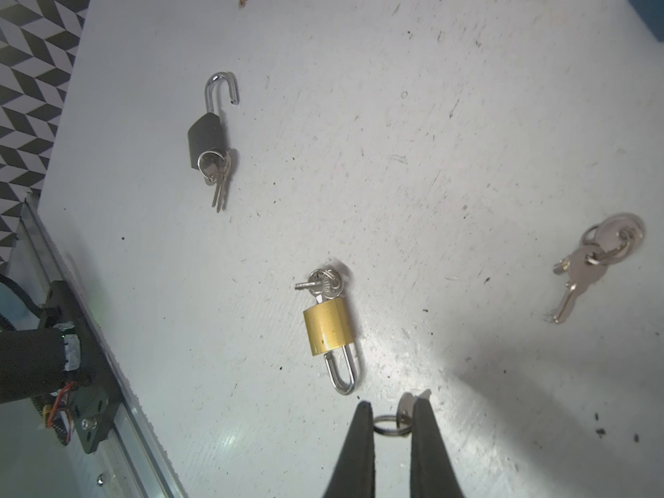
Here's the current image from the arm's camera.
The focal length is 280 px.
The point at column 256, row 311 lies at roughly 19.9 centimetres from the camera.
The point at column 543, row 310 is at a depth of 9.6 centimetres.
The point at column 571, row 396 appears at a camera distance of 8.8 centimetres.
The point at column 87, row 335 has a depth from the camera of 33.4 centimetres.
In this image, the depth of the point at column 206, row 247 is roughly 24.0 centimetres.
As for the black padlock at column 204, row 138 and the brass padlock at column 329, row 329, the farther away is the black padlock.
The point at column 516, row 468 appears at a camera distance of 9.6 centimetres.
